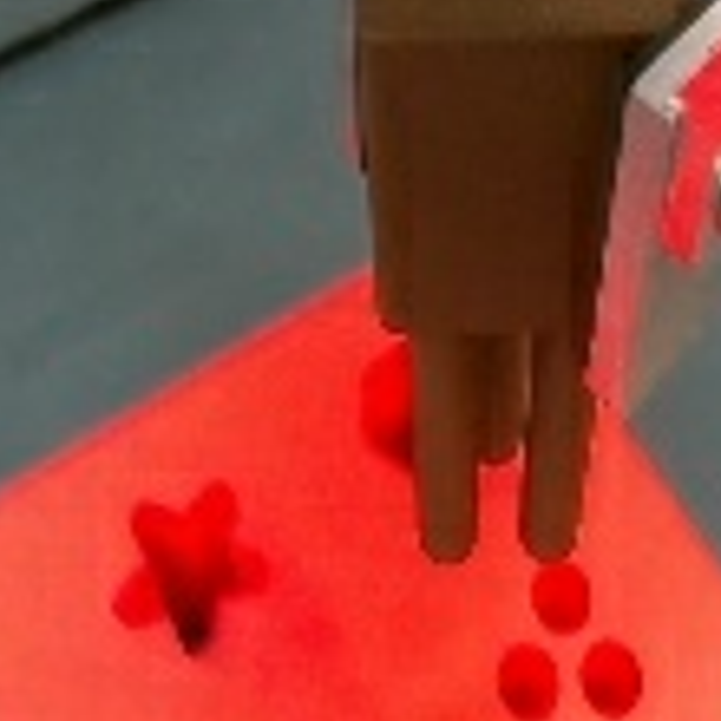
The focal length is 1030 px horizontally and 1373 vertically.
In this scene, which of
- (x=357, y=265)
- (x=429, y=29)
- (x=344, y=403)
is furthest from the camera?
(x=357, y=265)

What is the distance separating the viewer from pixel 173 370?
0.36m

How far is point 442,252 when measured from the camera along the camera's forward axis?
0.450 ft

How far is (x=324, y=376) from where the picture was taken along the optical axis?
29.0 cm

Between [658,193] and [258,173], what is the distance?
30.0 cm

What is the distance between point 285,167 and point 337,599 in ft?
0.58

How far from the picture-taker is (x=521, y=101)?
12.1cm

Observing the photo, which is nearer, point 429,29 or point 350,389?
point 429,29

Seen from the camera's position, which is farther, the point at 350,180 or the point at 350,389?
the point at 350,180

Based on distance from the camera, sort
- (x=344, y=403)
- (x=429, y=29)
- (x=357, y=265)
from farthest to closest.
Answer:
(x=357, y=265) > (x=344, y=403) > (x=429, y=29)

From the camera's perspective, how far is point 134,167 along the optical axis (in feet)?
1.33

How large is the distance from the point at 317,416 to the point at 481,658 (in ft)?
0.23

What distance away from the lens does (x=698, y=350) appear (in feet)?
1.14

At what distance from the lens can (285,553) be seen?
264 millimetres

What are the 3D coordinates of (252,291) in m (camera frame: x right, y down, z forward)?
(-0.038, -0.018, 0.372)

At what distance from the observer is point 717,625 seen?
246mm

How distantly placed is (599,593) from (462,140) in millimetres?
151

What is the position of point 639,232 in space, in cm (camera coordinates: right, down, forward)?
(3.3, -1.1, 11.9)

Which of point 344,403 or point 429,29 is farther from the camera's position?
point 344,403

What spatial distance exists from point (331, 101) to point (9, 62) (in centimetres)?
13.5

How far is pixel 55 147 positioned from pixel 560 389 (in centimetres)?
29.8

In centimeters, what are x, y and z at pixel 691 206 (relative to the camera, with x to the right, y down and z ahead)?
(3.7, -1.3, 11.1)

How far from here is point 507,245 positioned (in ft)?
0.44
